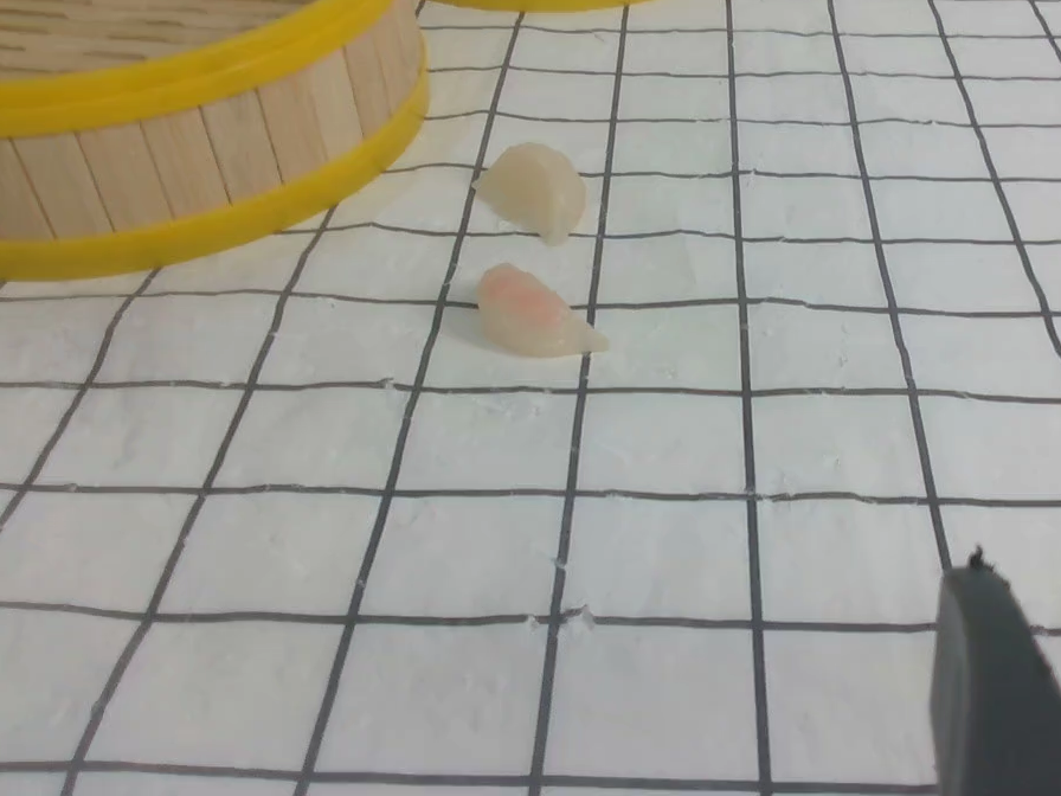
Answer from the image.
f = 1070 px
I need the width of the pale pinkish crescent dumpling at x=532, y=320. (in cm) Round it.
2
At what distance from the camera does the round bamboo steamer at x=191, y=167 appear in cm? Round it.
34
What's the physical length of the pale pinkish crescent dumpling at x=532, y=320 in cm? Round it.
4
